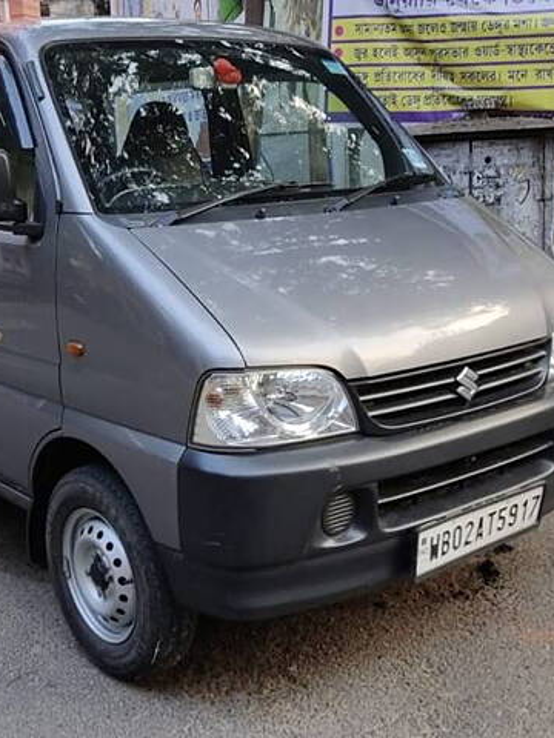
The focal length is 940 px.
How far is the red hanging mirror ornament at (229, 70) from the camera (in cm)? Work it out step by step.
Endpoints: (213, 72), (241, 72)
Physical span ≈ 11.0 cm
Span in pixels = 241 - 213 = 28 px
Distance from the camera = focal length · physical span / span in pixels = 940 · 11.0 / 28 = 369.3 cm
